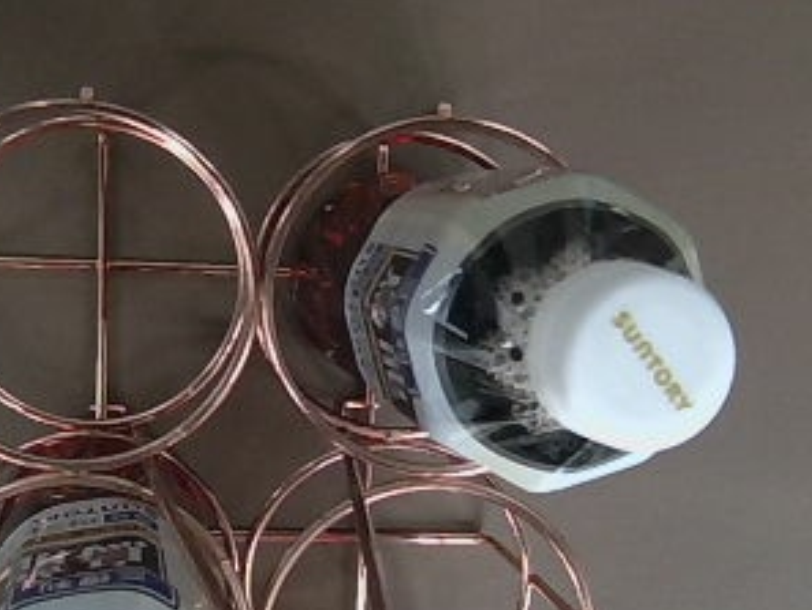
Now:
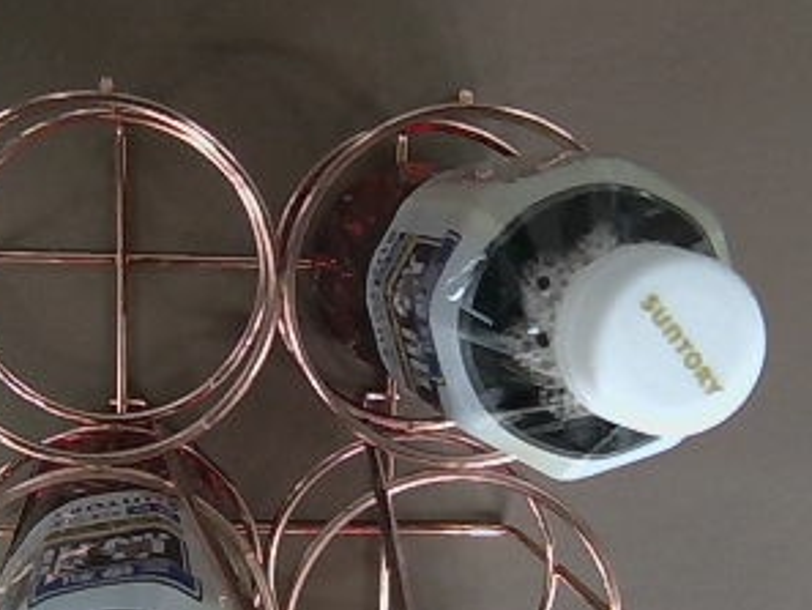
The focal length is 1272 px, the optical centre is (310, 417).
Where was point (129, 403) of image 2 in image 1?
[109, 409]
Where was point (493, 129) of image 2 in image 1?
[472, 142]
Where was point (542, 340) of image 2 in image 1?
[515, 354]
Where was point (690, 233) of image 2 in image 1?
[663, 251]
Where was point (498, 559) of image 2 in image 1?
[474, 568]
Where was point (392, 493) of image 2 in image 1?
[369, 502]
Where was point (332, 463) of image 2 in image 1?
[309, 471]
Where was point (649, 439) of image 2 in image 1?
[620, 453]
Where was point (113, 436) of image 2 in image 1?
[91, 442]
